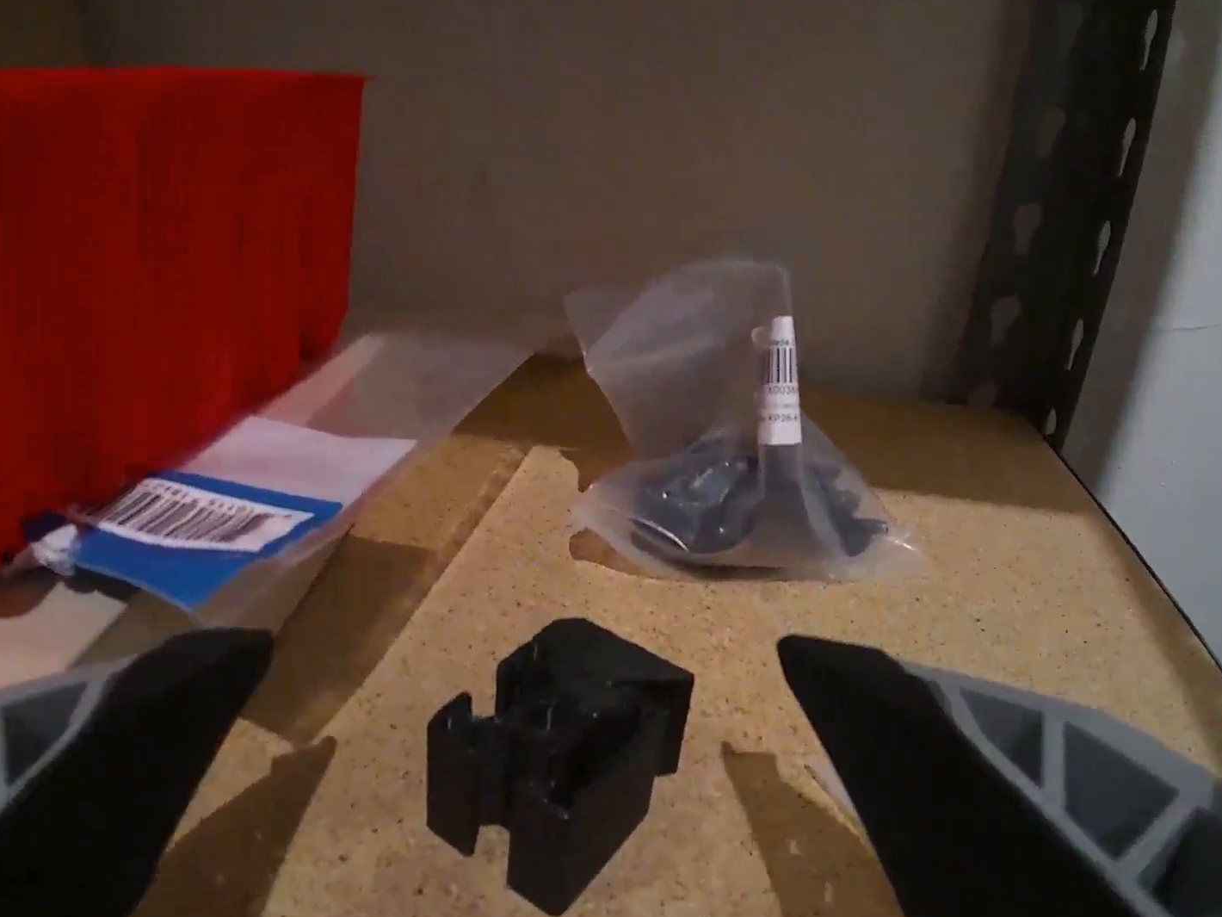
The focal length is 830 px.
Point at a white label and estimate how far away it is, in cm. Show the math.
Location: (780, 364)
Opposite edges: (780, 316), (780, 445)
Size in the image = 445 - 316 = 129 px
Physical size ≈ 3.1 cm
Depth = focal length × physical size / size in the image = 830 × 3.1 / 129 = 19.9 cm
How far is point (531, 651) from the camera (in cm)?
15.5
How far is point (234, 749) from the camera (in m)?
0.161
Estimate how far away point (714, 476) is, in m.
0.218
